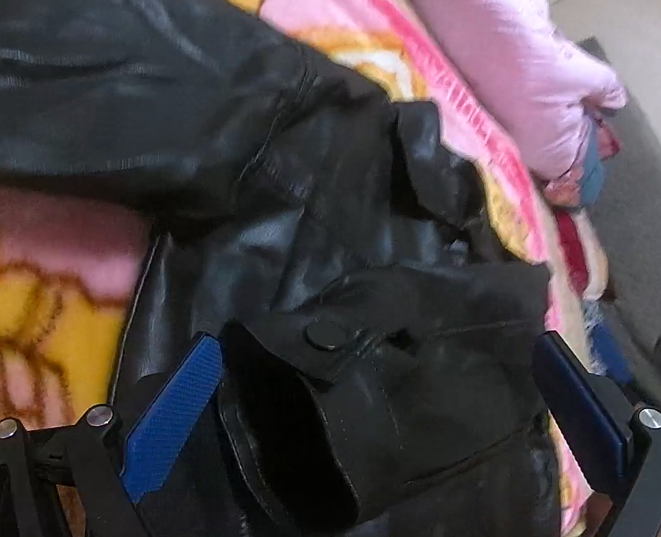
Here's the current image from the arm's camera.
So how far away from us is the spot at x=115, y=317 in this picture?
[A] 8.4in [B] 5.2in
B
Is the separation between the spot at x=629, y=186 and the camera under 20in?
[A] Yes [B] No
B
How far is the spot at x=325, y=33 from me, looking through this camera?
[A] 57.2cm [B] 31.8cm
B
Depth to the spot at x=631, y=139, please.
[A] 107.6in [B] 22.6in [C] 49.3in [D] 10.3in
C
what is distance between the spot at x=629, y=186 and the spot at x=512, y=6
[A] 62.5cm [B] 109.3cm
B
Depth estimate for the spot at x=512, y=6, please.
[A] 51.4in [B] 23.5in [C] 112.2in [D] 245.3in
B
